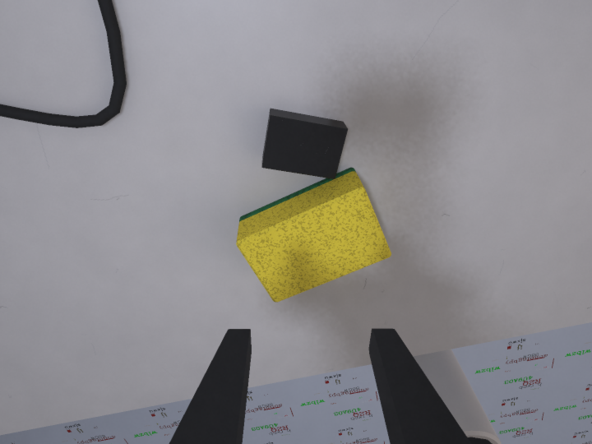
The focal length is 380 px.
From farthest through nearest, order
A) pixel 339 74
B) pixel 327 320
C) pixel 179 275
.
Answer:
1. pixel 327 320
2. pixel 179 275
3. pixel 339 74

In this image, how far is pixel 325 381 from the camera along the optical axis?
1.588 m

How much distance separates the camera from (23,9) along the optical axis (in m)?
0.204

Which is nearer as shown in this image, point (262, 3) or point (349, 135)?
point (262, 3)

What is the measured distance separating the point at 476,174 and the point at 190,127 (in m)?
0.196

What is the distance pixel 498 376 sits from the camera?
64.68 inches

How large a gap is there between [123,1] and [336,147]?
14.0cm

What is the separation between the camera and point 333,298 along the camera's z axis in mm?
315

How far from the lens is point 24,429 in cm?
37.4

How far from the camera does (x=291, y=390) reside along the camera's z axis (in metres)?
1.606

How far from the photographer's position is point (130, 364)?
0.339 metres

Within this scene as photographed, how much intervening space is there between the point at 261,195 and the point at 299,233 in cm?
4.4

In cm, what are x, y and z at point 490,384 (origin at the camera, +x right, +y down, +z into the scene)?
(84.5, 70.6, 166.4)

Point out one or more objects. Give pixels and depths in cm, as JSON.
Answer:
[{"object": "block", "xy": [303, 144], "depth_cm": 23.0}, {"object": "sponge", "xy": [312, 236], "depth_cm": 24.2}]

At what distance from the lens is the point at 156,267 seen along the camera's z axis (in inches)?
11.41

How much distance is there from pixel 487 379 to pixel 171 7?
1870mm

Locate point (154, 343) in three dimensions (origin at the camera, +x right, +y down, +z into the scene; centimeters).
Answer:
(-12.1, 10.4, 32.8)

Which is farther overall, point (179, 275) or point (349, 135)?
point (179, 275)
